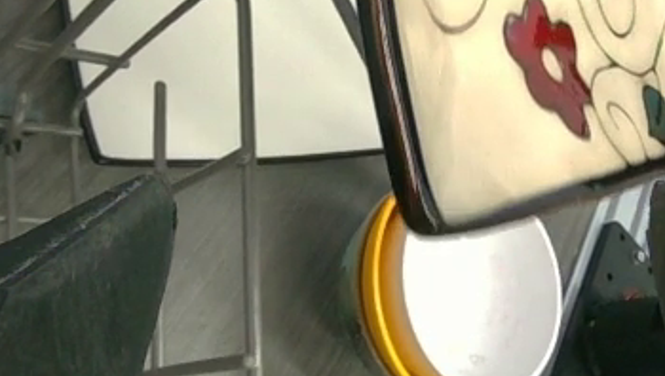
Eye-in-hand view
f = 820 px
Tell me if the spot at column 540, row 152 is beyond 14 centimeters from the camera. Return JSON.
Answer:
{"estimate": true}
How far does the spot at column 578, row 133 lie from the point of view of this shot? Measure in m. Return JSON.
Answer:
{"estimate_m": 0.199}
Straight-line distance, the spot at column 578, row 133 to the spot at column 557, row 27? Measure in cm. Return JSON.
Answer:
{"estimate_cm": 2.9}
